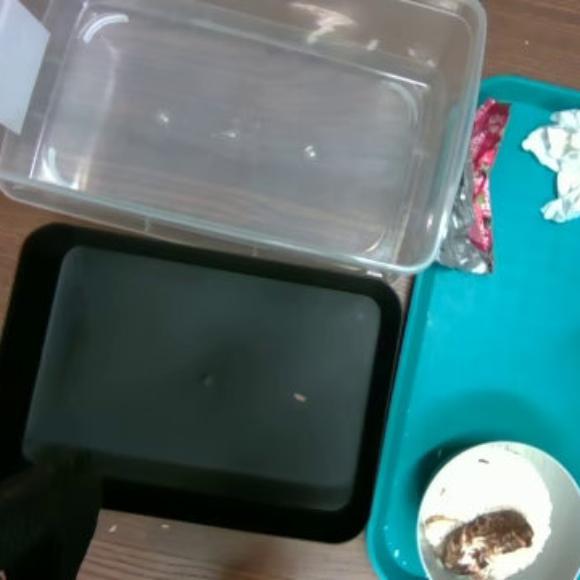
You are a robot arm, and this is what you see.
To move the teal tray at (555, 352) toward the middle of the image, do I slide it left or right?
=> left
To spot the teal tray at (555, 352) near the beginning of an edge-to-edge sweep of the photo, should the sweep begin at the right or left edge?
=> right
